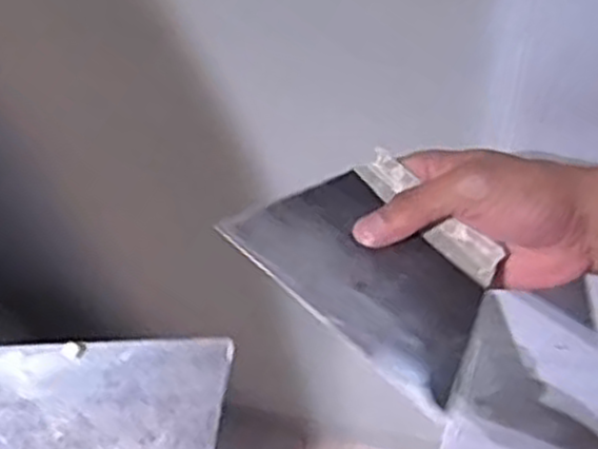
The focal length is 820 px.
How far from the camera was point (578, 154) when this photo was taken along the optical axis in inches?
21.07

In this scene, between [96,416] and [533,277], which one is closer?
[96,416]

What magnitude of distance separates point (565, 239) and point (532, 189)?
1.31 inches

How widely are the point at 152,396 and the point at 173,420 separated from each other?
1.2cm

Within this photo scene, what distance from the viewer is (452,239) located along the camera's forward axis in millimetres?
434

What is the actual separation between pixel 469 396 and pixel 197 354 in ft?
2.433

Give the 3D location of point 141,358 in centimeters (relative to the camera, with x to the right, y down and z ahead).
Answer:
(-6.2, 5.4, 33.2)

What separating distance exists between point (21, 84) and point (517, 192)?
0.532 meters

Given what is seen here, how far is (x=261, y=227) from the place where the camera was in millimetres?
417

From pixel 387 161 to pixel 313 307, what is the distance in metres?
0.095

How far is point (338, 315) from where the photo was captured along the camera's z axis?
15.91 inches

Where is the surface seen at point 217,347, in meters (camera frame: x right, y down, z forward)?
(-0.032, 0.050, 0.335)

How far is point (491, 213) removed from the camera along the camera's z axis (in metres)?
0.409

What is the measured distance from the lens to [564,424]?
98.3cm

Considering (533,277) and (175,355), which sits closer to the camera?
(175,355)

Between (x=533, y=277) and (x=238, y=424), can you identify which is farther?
(x=238, y=424)

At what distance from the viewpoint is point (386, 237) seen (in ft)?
1.357

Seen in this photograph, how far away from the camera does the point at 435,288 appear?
1.369ft

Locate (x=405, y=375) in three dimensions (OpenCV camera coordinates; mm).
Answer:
(52, 74, 393)

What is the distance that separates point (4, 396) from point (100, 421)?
0.123ft

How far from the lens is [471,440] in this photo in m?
1.146

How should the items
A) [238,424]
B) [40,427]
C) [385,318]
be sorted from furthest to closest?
1. [238,424]
2. [385,318]
3. [40,427]

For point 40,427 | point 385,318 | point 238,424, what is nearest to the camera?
point 40,427
